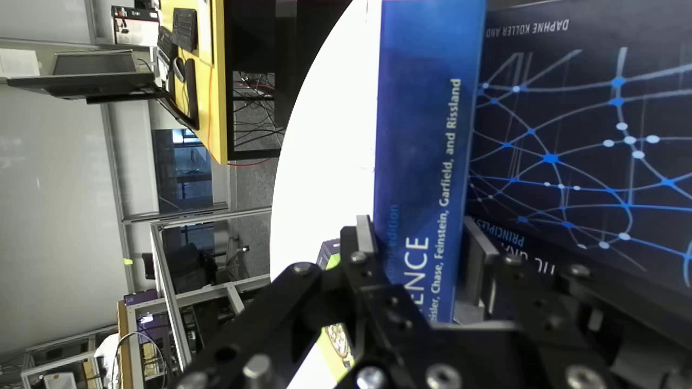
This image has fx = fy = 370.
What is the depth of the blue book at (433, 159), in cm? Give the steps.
Actual size ≈ 3.4 cm
Edge pixels: (375, 157), (469, 161)
Size in the image = √((469 − 375)² + (161 − 157)²) = 94 px
Distance = focal length × actual size ÷ size in the image = 370 × 3.4 ÷ 94 = 13.4 cm
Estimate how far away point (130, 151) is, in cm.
359.3
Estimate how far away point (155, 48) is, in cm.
212.7
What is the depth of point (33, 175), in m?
3.241
